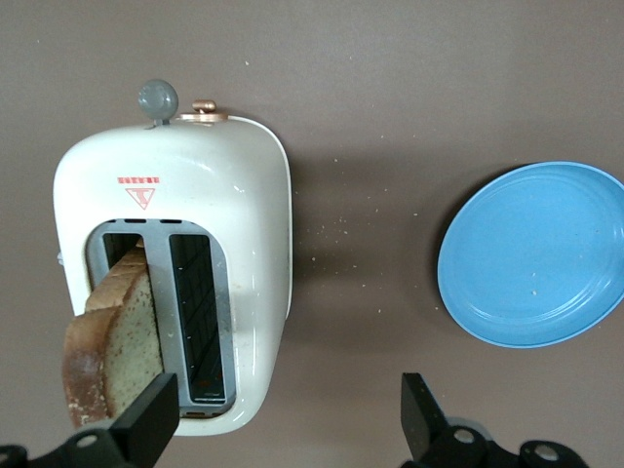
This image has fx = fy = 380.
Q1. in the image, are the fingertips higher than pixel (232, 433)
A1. yes

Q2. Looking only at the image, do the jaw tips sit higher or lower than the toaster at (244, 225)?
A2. lower

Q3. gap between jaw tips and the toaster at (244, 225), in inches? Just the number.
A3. 3.8

